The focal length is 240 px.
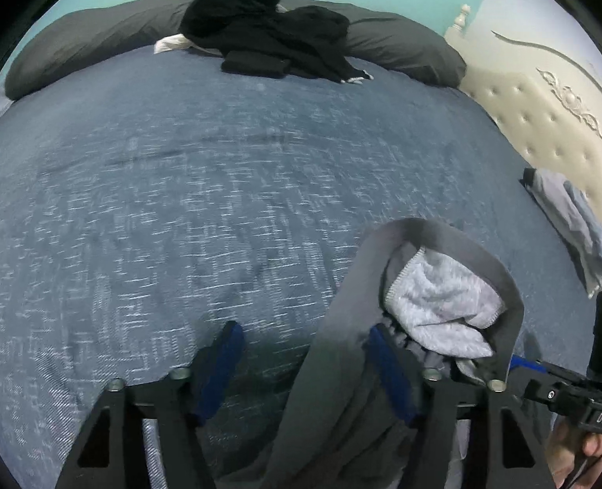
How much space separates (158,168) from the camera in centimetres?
16.9

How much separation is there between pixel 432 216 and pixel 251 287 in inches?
7.50

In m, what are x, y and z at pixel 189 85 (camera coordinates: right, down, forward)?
(-0.166, -0.240, 0.274)

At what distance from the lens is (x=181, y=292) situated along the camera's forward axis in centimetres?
12.2

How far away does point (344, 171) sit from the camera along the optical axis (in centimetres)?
21.9

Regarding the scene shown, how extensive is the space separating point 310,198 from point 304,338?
4.17 inches

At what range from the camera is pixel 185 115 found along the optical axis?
0.222 metres

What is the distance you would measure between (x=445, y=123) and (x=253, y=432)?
65.6 cm

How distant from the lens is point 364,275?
0.463 feet

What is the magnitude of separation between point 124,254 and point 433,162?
36.8 cm

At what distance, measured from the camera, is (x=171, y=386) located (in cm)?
6.1

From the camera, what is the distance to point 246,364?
0.112 metres

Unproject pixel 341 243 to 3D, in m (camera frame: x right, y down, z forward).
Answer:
(0.029, -0.001, 0.169)

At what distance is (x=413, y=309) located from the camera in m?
0.133

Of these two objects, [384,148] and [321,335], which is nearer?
[321,335]

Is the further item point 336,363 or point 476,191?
point 476,191

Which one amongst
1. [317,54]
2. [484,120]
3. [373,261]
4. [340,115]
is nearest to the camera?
[373,261]

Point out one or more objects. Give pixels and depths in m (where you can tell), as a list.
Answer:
- dark grey pillow (89,45)
- garment (440,299): 0.134 m
- cream tufted headboard (539,111)
- bedspread (186,170): 0.173 m
